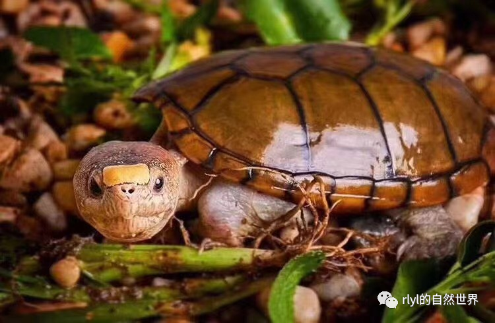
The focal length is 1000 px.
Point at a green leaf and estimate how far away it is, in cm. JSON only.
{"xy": [69, 42], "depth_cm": 28.3}
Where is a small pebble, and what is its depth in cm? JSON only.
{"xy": [337, 287], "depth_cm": 22.7}
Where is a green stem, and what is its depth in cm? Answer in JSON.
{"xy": [164, 260], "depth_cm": 22.5}
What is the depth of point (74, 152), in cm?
26.3
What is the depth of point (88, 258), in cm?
22.7
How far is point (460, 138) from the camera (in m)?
0.249
